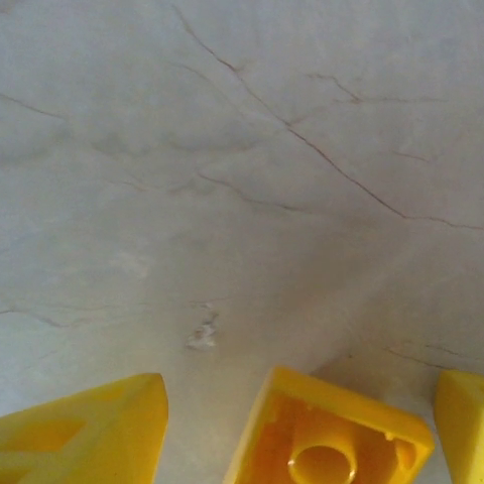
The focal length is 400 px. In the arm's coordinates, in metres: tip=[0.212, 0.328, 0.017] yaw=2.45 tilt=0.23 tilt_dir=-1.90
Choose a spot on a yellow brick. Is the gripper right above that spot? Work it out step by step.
Yellow brick: at (328, 439)
Spot straight below the gripper: (299, 392)
Gap right in the image ≈ 0.008 m
Gap up in the image ≈ 0.000 m
Image right, in the arm's axes = (cos(yaw), sin(yaw)) = (cos(2.45), sin(2.45)) = (-0.770, 0.638)
Image up, in the arm's axes = (-sin(yaw), cos(yaw)) = (-0.638, -0.770)
Move = gap right * image right + gap up * image up = 0.008 * (-0.770, 0.638) + 0.000 * (-0.638, -0.770) = (-0.006, 0.005) m
Target = tip + move = (0.212, 0.328) + (-0.006, 0.005) = (0.206, 0.333) m
Distance to move = sqrt((-0.006)^2 + 0.005^2) = 0.008 m
Lined up (within 0.02 m)? 0.008 < 0.02, so yes
